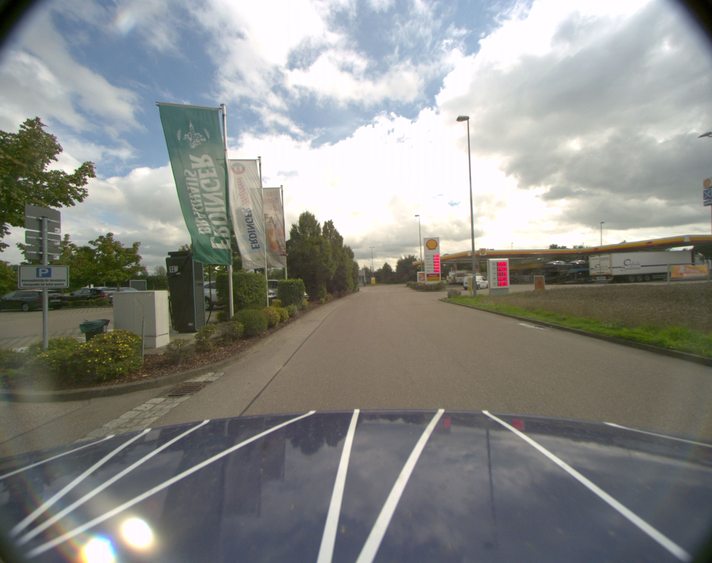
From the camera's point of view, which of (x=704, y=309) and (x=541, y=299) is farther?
(x=541, y=299)

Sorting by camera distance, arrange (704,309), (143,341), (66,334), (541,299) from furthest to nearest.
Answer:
(541,299), (66,334), (704,309), (143,341)

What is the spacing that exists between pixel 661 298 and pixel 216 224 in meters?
15.3

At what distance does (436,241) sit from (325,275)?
21984mm

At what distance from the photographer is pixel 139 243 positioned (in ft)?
67.9

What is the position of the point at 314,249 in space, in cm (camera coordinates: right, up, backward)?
(-263, 214, -1545)

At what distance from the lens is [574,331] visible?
22.6 ft

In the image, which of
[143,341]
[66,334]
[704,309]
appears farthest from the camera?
[66,334]

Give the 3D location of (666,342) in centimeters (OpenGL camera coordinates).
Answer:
(646, -120, -522)

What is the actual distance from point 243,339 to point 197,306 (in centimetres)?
198

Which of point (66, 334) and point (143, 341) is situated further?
point (66, 334)

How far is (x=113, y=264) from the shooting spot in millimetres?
18515

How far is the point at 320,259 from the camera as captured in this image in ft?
51.6

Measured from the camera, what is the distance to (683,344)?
4.99 meters

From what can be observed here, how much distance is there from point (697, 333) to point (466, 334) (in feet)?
14.6

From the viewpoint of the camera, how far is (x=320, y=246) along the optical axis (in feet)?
53.2

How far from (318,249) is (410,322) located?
8315 mm

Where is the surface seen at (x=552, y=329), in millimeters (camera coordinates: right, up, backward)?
(5763, -1329, -7395)

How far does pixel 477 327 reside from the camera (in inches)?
327

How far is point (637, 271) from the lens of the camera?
33.3m

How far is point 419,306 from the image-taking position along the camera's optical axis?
15.0 meters

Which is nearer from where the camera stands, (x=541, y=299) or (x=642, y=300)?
(x=642, y=300)

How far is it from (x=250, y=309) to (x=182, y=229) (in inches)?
124
